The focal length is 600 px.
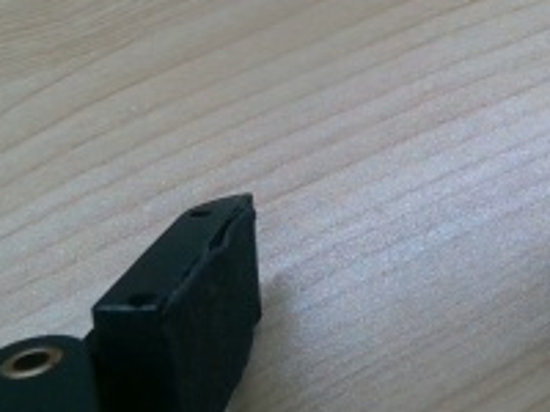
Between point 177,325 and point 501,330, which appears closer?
point 177,325

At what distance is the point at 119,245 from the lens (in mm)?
119

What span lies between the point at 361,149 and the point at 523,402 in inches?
2.27

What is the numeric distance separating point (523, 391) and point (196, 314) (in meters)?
0.06

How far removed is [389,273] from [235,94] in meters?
0.05

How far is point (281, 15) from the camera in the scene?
0.476 feet

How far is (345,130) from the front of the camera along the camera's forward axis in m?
0.12

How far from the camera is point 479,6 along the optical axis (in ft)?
0.45

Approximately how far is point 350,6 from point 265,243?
0.214ft

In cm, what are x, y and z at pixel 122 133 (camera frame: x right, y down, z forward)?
(-3.1, -1.5, 13.3)

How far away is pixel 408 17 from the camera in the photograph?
5.48 inches

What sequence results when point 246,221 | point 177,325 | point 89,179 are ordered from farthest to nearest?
point 89,179
point 246,221
point 177,325

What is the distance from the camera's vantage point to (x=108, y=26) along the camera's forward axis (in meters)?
0.15

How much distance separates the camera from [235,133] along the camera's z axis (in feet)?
0.42

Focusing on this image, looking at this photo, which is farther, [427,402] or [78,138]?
[78,138]

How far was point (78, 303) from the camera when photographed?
0.376ft

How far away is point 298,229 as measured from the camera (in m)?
0.12

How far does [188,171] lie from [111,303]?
0.06 metres

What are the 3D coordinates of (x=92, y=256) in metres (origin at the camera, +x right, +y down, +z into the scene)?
(-0.033, 0.009, 0.119)

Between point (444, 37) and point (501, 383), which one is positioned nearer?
point (501, 383)

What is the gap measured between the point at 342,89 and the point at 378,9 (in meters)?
0.03

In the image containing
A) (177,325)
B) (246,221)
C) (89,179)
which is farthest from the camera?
(89,179)

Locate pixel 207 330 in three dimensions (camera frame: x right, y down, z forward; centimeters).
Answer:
(-0.8, 1.6, 7.9)
